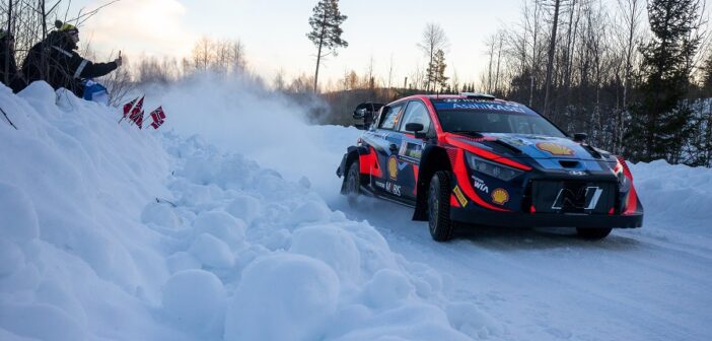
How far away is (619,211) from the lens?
5.02 metres

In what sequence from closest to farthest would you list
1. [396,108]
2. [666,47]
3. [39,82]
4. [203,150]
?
[39,82] < [396,108] < [203,150] < [666,47]

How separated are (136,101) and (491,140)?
5337 millimetres

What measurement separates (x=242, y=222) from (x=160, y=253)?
85 centimetres

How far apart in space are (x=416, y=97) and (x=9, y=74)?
447 centimetres

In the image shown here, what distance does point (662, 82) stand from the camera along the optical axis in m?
23.6

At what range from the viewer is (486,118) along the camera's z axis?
6156 mm

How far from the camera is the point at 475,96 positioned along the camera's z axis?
269 inches

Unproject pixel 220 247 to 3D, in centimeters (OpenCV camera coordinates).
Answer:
(-80, 45, 328)

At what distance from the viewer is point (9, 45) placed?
543 cm

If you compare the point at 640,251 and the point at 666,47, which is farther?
the point at 666,47

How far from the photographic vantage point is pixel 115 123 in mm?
6273

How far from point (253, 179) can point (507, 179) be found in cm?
328

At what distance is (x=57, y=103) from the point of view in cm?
524

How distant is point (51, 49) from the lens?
6.06m

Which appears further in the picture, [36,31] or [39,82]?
[36,31]

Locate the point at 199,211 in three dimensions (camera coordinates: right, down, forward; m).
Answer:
(-1.33, 0.35, 4.73)

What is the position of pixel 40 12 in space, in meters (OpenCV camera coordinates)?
(-3.24, -1.62, 5.71)

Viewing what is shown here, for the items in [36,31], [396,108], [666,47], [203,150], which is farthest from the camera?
[666,47]

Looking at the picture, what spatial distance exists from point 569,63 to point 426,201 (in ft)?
88.4

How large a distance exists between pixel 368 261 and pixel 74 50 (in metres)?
5.33

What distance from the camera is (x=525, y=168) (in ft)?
15.9

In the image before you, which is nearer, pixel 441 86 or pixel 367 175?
pixel 367 175
